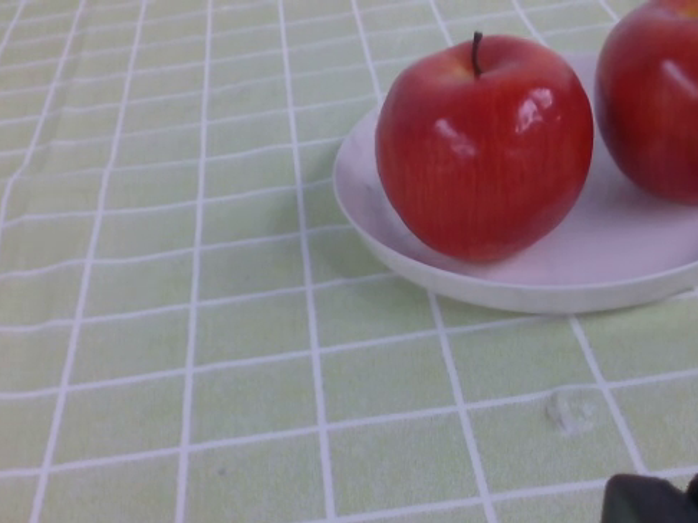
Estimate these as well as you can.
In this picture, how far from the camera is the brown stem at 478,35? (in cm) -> From the look of it, the brown stem at 478,35 is 32.3 cm from the camera.
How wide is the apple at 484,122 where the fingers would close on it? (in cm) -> To grasp the apple at 484,122, the gripper must open about 8.0 cm.
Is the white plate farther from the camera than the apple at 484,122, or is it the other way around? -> Depth comparison of the white plate and the apple at 484,122: the farther is the white plate.
